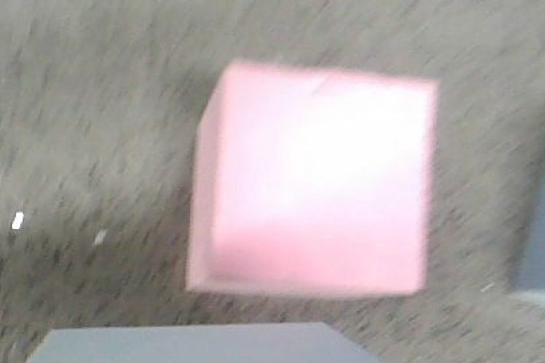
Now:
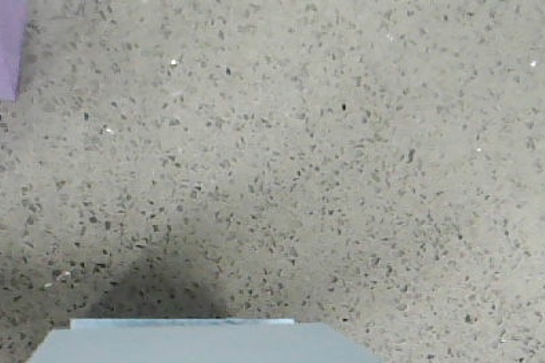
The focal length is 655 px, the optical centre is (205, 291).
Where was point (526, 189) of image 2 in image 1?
out of view
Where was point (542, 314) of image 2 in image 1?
out of view
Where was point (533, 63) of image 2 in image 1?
out of view
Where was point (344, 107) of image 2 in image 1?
out of view
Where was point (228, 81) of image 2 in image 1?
out of view
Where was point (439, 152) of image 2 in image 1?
out of view
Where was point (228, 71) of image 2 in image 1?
out of view
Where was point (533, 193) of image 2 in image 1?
out of view
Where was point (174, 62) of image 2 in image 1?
out of view
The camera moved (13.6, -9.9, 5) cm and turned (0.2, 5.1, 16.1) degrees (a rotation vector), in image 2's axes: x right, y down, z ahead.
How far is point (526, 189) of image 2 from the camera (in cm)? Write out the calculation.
In image 1: out of view, so can't triangulate
Depth ≈ 26.3 cm
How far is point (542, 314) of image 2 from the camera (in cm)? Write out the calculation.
In image 1: out of view, so can't triangulate
Depth ≈ 25.9 cm
